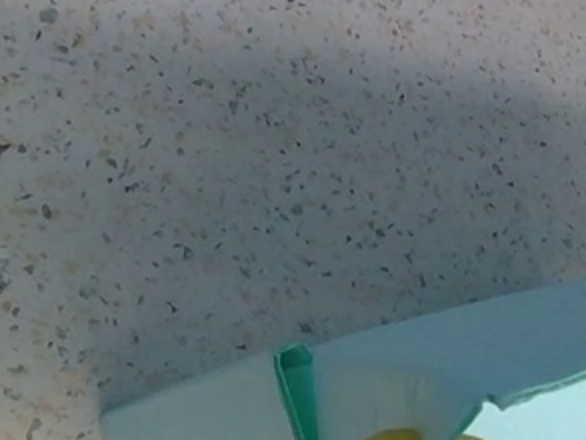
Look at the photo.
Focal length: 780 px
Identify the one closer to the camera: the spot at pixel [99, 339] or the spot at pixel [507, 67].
the spot at pixel [99, 339]
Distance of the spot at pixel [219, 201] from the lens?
0.226 meters
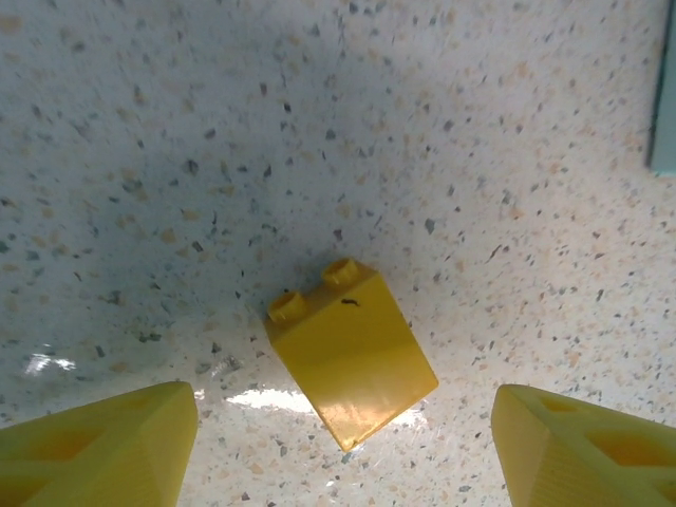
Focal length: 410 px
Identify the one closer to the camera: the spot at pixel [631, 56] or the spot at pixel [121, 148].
the spot at pixel [121, 148]
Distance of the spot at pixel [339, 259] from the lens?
0.114 meters
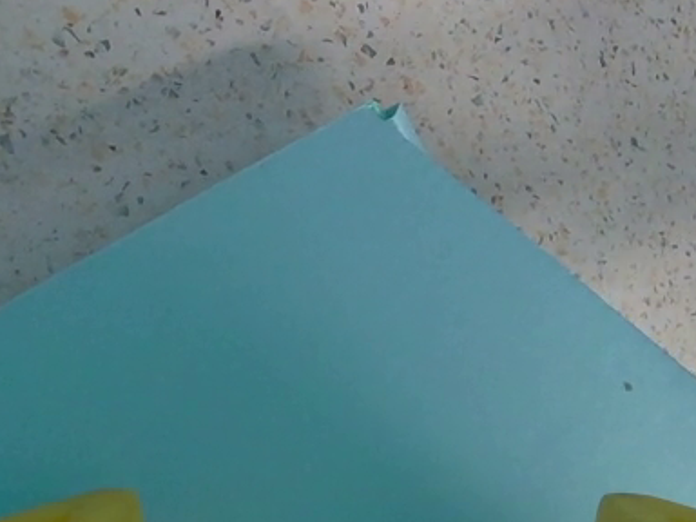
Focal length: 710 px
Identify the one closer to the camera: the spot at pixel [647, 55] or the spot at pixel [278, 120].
the spot at pixel [278, 120]
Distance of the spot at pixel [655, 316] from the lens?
0.250 meters
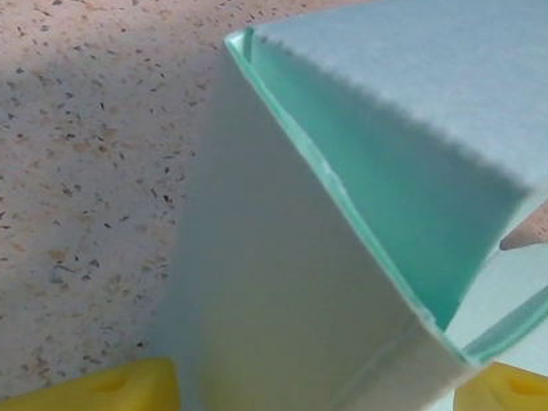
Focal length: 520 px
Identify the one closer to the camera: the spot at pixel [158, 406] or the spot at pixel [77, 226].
the spot at pixel [158, 406]
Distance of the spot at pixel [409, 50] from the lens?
0.064 meters
